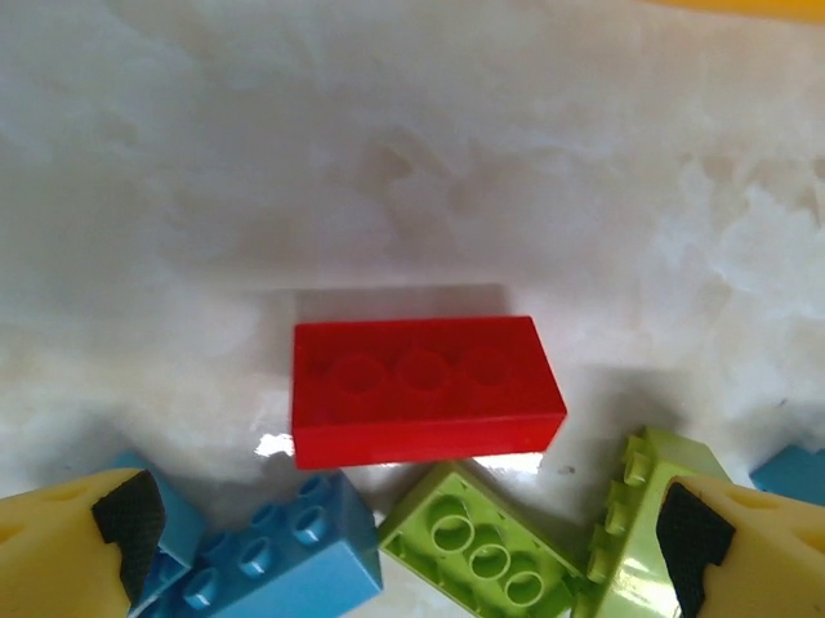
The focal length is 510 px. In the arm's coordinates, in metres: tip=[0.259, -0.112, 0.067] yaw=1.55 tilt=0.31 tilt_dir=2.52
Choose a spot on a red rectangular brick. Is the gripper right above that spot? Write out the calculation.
Red rectangular brick: at (423, 386)
Spot straight below the gripper: (390, 443)
Error right in the image: about 0.009 m
Error up in the image: about 0.011 m
Image right, in the arm's axes = (cos(yaw), sin(yaw)) = (cos(1.55), sin(1.55)) = (0.021, 1.000)
Image up, in the arm's axes = (-sin(yaw), cos(yaw)) = (-1.000, 0.021)
Move = error right * image right + error up * image up = 0.009 * (0.021, 1.000) + 0.011 * (-1.000, 0.021) = (-0.011, 0.009) m
Target = tip + move = (0.259, -0.112) + (-0.011, 0.009) = (0.248, -0.103) m
Length of the move = sqrt((-0.011)^2 + 0.009^2) = 0.014 m
Lined up (within 0.02 m)? 0.014 < 0.02, so yes
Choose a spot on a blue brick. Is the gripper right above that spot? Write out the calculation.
Blue brick: at (277, 560)
Spot straight below the gripper: (390, 443)
Error right in the image: about -0.027 m
Error up in the image: about -0.034 m
Image right, in the arm's axes = (cos(yaw), sin(yaw)) = (cos(1.55), sin(1.55)) = (0.021, 1.000)
Image up, in the arm's axes = (-sin(yaw), cos(yaw)) = (-1.000, 0.021)
Move = error right * image right + error up * image up = -0.027 * (0.021, 1.000) + (-0.034) * (-1.000, 0.021) = (0.033, -0.028) m
Target = tip + move = (0.259, -0.112) + (0.033, -0.028) = (0.292, -0.140) m
Length of the move = sqrt(0.033^2 + (-0.028)^2) = 0.043 m
Lined up (within 0.02 m)? 0.043 >= 0.02, so no
